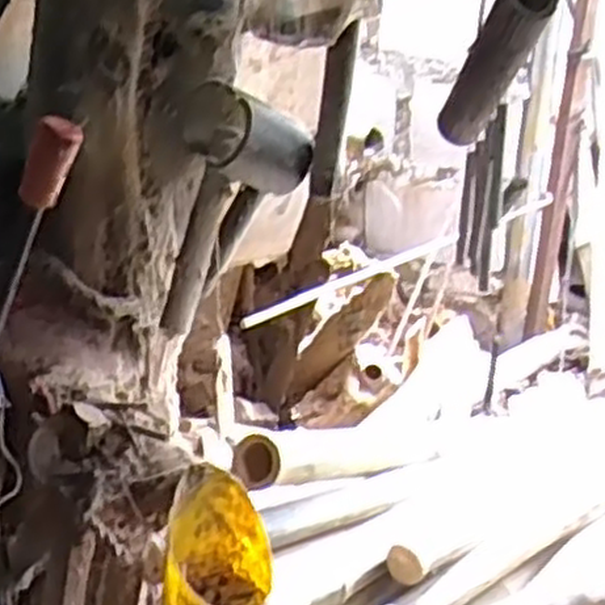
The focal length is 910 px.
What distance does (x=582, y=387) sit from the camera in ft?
7.273

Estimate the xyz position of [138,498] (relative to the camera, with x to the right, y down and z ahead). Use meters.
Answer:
(-0.140, 0.167, 0.782)

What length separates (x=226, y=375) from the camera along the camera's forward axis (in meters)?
0.914

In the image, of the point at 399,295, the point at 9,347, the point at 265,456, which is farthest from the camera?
the point at 399,295

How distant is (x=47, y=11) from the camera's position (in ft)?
2.655

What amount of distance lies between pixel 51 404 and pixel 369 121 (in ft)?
5.212

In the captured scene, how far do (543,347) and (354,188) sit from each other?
671 mm

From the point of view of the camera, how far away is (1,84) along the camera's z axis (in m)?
0.953

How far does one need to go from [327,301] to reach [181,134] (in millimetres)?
658

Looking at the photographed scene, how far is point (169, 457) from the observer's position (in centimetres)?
78.1

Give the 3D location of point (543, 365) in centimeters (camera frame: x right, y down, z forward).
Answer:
(59.4, 15.5, 223.7)

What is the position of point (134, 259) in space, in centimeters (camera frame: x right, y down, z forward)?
(-16.6, -4.3, 90.5)

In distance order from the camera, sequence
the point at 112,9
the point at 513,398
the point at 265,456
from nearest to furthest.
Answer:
the point at 112,9 < the point at 265,456 < the point at 513,398

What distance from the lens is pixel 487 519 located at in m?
1.180

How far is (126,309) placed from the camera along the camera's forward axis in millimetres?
884

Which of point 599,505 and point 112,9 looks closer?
point 112,9

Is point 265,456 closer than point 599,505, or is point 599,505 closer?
point 265,456

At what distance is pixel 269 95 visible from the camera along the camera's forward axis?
1240 mm

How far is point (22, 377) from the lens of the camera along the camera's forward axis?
84.7 centimetres

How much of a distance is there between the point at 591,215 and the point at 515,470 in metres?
1.168

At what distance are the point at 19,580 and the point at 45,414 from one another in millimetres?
262

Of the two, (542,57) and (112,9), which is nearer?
(112,9)

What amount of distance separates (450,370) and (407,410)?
0.117m
